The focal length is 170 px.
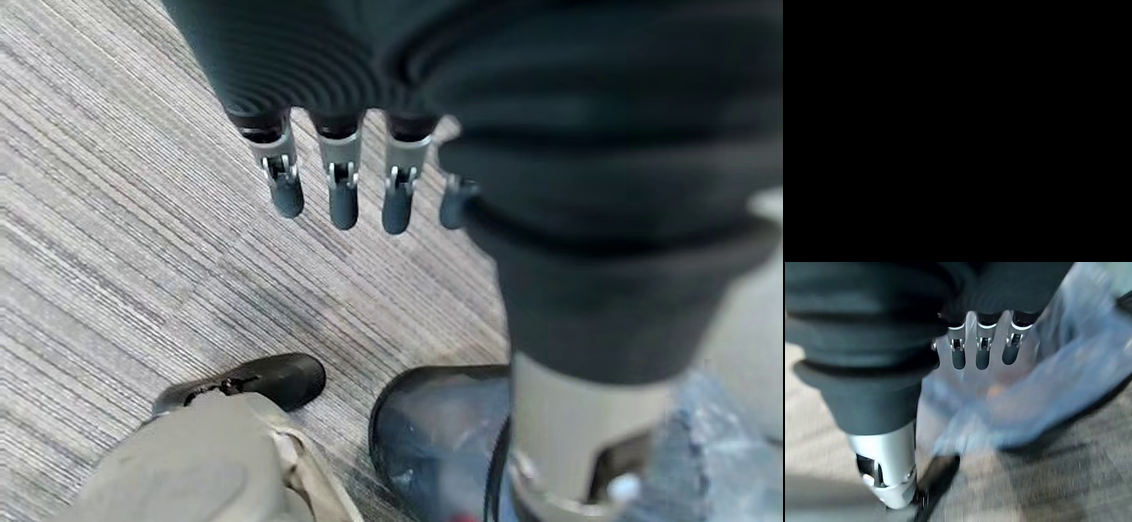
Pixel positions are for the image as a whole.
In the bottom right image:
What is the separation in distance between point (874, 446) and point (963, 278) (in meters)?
0.137

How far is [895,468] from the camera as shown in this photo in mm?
172

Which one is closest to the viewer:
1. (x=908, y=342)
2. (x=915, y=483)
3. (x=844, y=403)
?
(x=908, y=342)

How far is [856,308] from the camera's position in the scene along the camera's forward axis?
0.228ft

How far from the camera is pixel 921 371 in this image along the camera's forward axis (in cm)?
10.2

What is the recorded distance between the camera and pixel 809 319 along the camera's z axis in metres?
0.073

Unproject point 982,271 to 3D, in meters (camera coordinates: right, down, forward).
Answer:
(0.014, -0.055, 0.074)

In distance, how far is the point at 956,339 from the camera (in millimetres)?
184

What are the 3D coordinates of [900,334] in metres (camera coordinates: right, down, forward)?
(-0.023, -0.030, 0.078)

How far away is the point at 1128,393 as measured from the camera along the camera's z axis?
291mm

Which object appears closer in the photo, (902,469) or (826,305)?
(826,305)

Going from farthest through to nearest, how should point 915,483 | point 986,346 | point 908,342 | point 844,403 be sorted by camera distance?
1. point 915,483
2. point 986,346
3. point 844,403
4. point 908,342

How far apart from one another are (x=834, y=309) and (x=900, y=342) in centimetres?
2.8

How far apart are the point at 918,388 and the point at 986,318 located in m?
0.089

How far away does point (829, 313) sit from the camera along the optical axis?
7.1 centimetres

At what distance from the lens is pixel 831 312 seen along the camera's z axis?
0.233 ft

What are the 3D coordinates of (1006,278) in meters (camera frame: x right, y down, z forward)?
(0.025, -0.055, 0.078)

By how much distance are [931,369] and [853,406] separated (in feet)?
0.190

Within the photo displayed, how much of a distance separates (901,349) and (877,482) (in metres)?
0.153

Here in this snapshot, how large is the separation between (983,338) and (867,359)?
126 mm

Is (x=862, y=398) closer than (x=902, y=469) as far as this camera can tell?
Yes

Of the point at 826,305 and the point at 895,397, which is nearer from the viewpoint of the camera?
the point at 826,305

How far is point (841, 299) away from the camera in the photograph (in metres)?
0.067
